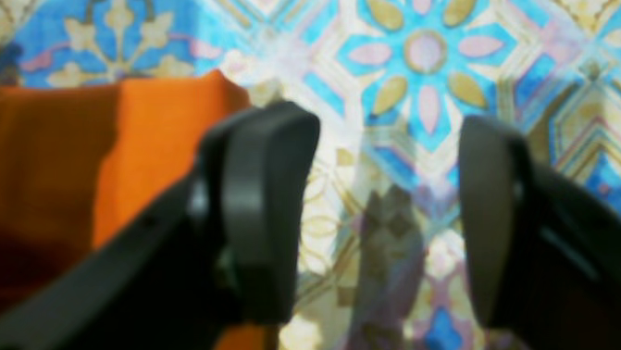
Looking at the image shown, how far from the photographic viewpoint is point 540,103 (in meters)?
0.182

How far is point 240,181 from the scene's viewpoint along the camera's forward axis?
8.4cm

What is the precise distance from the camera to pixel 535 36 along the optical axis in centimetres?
18.4

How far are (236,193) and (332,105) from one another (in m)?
0.118

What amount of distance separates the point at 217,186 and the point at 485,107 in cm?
13.1

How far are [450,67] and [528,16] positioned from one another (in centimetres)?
3.6

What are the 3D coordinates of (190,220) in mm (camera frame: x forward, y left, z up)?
(86, 19, -8)

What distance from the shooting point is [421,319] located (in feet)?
0.605

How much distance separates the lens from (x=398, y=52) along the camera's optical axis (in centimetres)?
19.3

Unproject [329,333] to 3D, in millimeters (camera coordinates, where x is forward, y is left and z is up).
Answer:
(191, -8, -60)

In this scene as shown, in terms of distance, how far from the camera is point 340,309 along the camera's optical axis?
0.191 m

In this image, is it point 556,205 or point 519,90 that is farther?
point 519,90

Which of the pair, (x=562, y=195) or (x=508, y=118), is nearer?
(x=562, y=195)

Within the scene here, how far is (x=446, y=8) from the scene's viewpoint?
19.1 centimetres

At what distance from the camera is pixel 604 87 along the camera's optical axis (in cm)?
17.8

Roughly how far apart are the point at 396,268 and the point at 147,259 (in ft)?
0.419

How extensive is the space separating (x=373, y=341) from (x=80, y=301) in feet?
0.455

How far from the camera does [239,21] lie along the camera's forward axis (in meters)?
0.206

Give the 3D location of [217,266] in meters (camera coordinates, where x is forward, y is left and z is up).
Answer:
(0.089, 0.016, -0.016)

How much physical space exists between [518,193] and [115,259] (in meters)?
0.062

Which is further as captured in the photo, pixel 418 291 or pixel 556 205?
pixel 418 291
